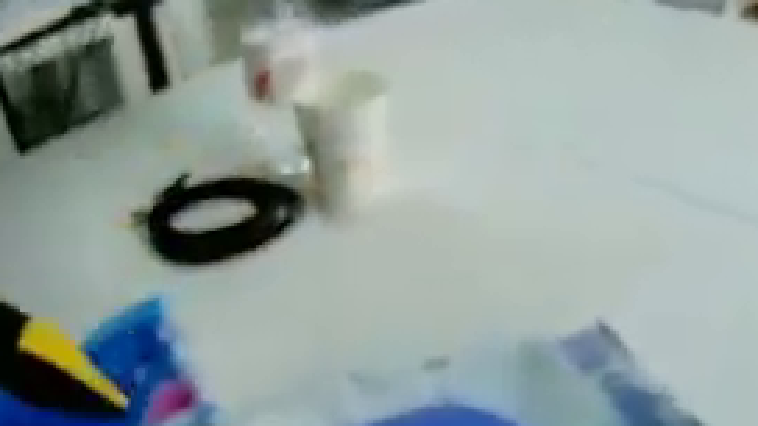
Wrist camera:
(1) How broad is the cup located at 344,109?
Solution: about 5.6 cm
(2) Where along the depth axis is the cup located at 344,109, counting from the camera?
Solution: about 36.3 cm
